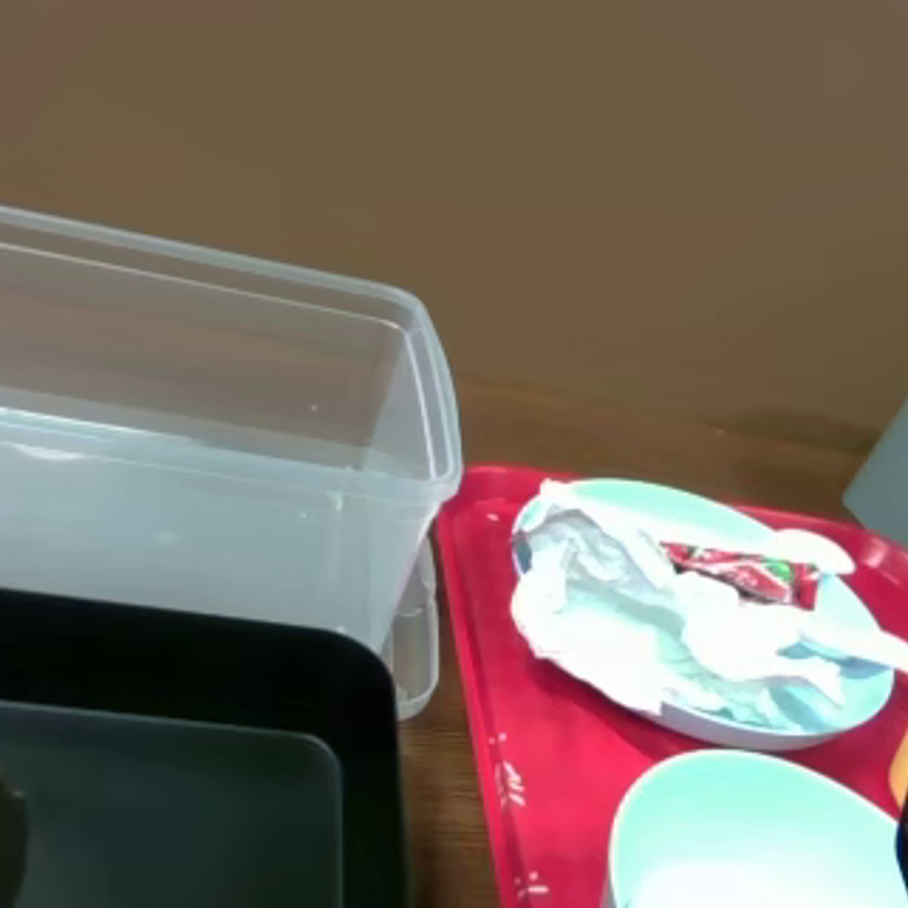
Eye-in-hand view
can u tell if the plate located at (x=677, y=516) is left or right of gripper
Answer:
right
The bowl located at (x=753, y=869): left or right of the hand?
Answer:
right
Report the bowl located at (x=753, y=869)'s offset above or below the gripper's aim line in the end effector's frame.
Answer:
7.0 in down
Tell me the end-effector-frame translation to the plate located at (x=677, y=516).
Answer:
4.6 in to the right; 6.8 in down; 14.8 in forward
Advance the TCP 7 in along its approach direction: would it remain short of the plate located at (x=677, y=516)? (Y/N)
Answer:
Y
